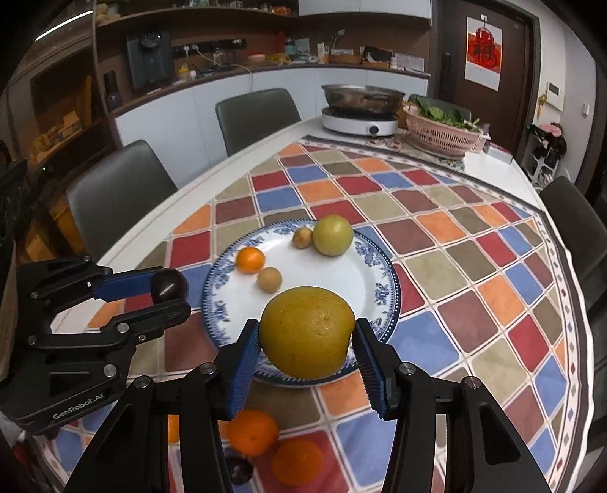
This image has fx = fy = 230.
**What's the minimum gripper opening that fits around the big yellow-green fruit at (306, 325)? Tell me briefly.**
Looks like 4.6cm.

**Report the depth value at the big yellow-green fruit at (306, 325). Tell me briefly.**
10.7cm or so.

